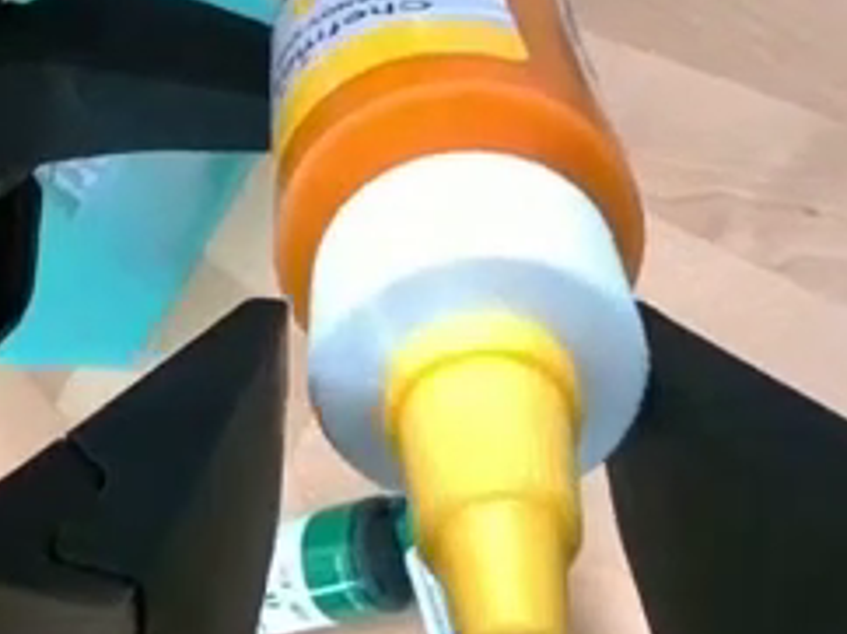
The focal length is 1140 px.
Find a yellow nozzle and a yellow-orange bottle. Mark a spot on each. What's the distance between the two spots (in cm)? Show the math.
Yellow nozzle: pixel (481, 387), depth ~ 8.7 cm
Yellow-orange bottle: pixel (456, 197), depth ~ 10.0 cm
Difference in the image plane ~ 1.4 cm
Depth difference = 10.0 - 8.7 = 1.3 cm
Distance = sqrt(difference in the image plane**2 + depth difference**2) = sqrt(1.4**2 + 1.3**2) = 1.9 cm
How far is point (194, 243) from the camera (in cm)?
46.7
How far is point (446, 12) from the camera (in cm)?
13.0
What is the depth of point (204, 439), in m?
0.074
